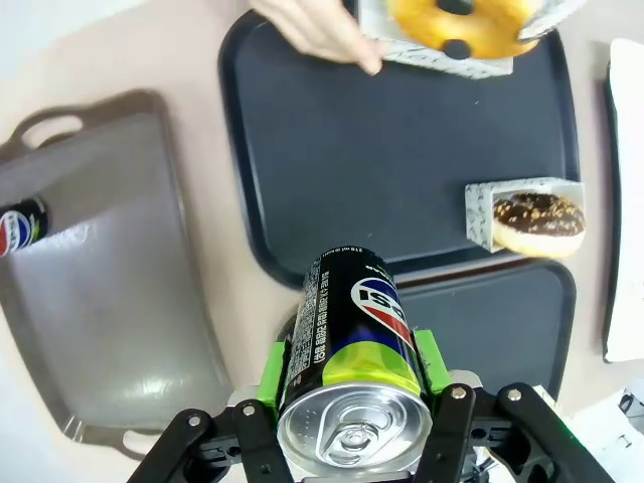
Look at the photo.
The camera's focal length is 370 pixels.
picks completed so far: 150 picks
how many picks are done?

150 picks are done so far.

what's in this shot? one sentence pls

A gripper with green pads holds a dark Pepsi can above a table with several trays, another can, donuts in small boxes and a person's hand.

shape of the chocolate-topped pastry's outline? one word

Round

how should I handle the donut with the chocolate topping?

Grip it gently, ideally by its paper box, so you don't squash it or smear the topping.

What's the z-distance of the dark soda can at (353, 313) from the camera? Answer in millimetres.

138 millimeters

